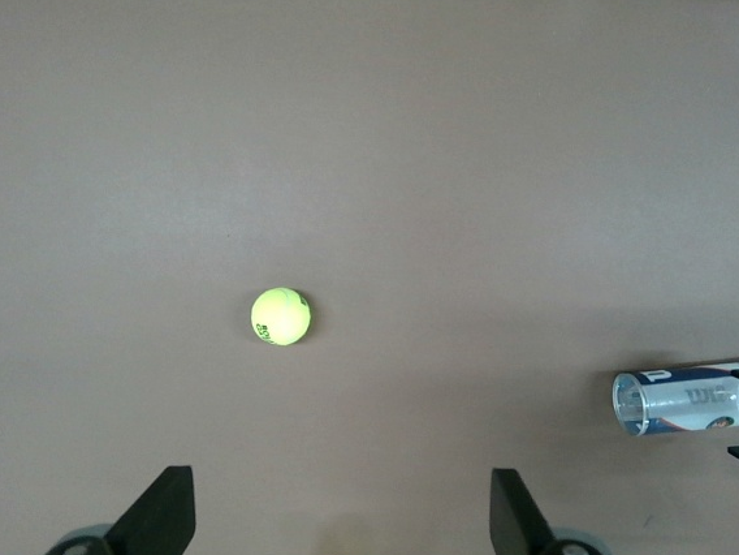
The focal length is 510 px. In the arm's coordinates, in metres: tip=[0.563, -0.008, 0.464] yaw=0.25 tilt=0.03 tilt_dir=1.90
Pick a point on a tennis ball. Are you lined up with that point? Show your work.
Tennis ball: at (281, 314)
Spot straight below the gripper: (367, 336)
Gap right in the picture ≈ -0.096 m
Gap up in the picture ≈ 0.033 m
Picture right, in the arm's axes = (cos(yaw), sin(yaw)) = (cos(0.25), sin(0.25)) = (0.969, 0.247)
Picture up, in the arm's axes = (-sin(yaw), cos(yaw)) = (-0.247, 0.969)
Move = gap right × picture right + gap up × picture up = -0.096 × (0.969, 0.247) + 0.033 × (-0.247, 0.969) = (-0.101, 0.008) m
Goal = tip + move = (0.563, -0.008) + (-0.101, 0.008) = (0.462, 0.000) m
Length of the move = √((-0.101)² + 0.008²) = 0.101 m
Lined up (within 0.02 m)? 0.101 ≥ 0.02, so no
